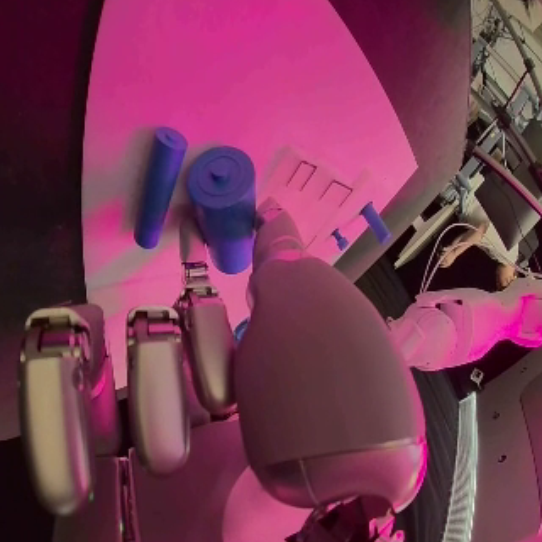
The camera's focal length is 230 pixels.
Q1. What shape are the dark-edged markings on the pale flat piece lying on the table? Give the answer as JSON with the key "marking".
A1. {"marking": "rectangles"}

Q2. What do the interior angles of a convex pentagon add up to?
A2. They add up to 540 degrees.

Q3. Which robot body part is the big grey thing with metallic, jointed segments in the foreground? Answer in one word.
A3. Hand

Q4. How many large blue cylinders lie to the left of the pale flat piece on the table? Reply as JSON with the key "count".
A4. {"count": 2}

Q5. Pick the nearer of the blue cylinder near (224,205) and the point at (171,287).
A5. That would be the blue cylinder near (224,205).

